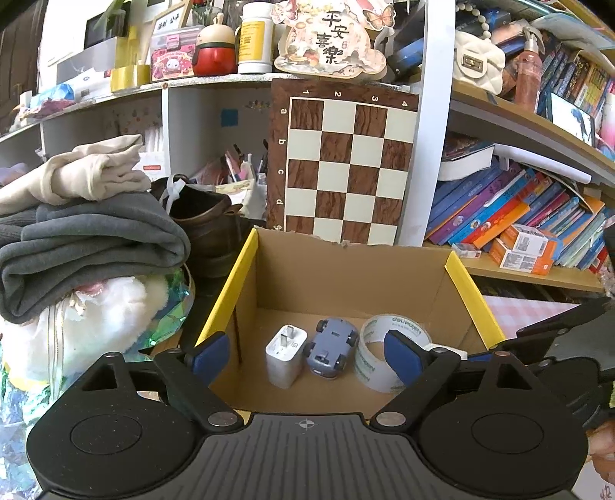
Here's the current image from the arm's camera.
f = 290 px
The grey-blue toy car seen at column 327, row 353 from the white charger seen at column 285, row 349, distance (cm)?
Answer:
About 4.4 centimetres apart.
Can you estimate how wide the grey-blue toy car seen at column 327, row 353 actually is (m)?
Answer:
I'd say 0.040 metres.
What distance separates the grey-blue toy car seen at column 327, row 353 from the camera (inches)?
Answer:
Around 10.7 inches.
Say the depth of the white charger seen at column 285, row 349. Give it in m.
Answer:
Somewhere near 0.258 metres.
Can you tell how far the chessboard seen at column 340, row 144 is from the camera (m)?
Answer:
I'd estimate 0.263 metres.
